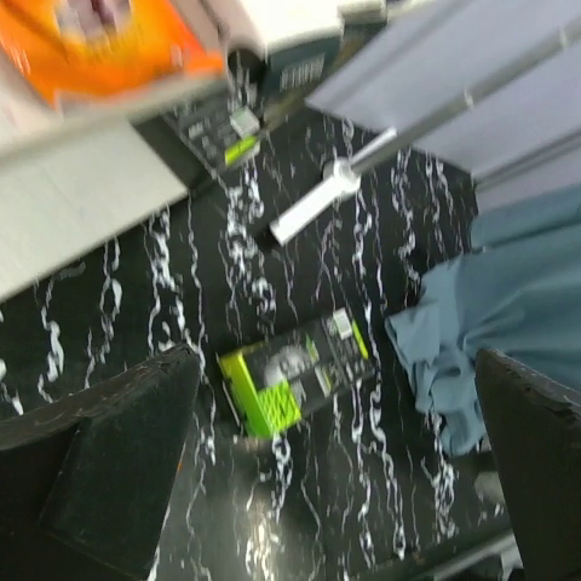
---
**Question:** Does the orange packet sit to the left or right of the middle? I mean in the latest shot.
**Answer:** Left

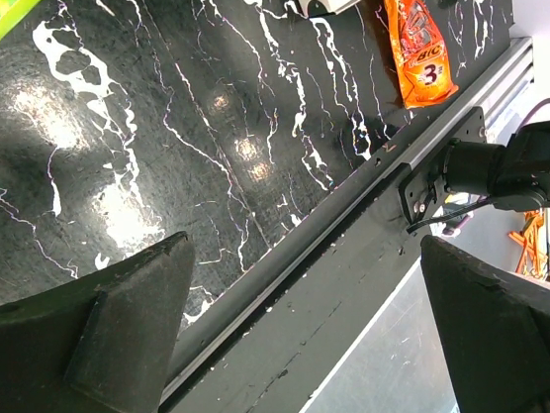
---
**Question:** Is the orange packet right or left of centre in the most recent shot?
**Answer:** Right

